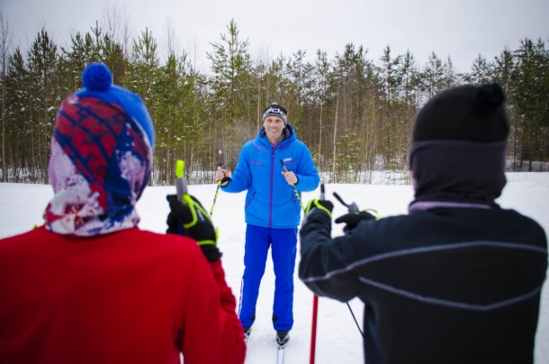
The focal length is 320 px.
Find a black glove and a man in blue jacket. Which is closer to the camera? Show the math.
Black glove: pixel (193, 223), depth ~ 84.9 cm
Man in blue jacket: pixel (272, 212), depth ~ 220.0 cm
Depths: 84.9 < 220.0
Closer: black glove
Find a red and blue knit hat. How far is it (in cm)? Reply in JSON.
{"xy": [99, 157], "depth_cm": 67.3}
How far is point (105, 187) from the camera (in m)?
0.683
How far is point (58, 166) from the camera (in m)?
0.683
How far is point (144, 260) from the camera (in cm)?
66.7
